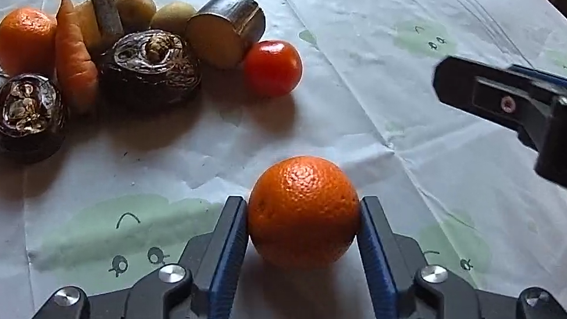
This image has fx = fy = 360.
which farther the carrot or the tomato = tomato
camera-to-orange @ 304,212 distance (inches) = 4.1
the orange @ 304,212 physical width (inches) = 1.4
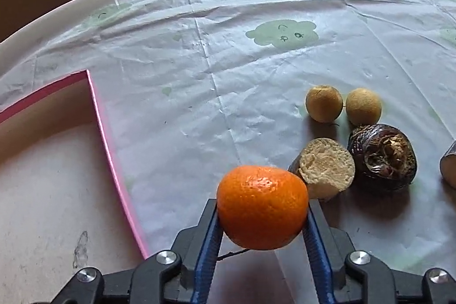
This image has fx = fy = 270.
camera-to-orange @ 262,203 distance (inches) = 3.9
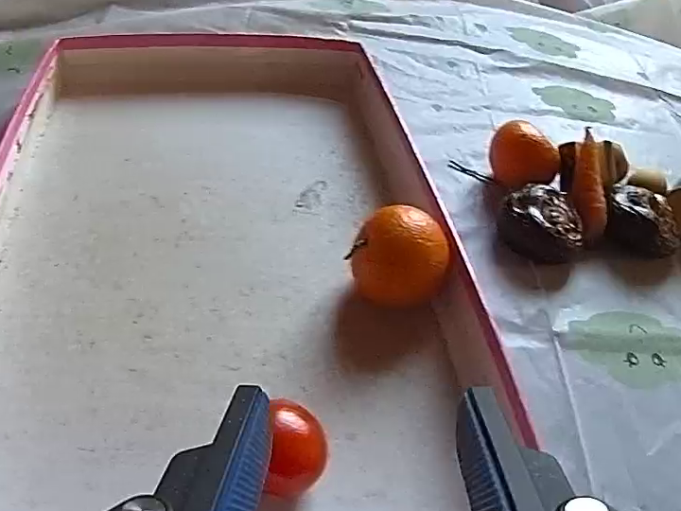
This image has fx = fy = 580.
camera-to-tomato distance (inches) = 6.2
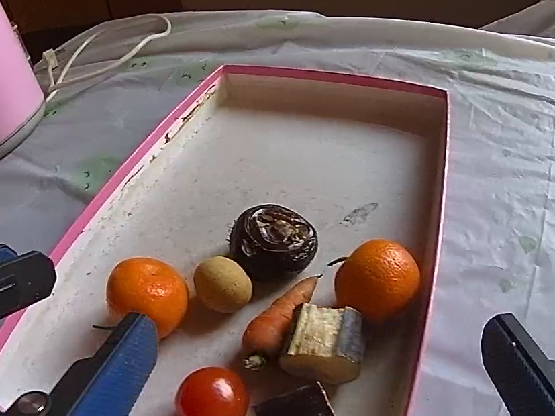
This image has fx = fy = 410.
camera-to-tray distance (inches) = 11.1
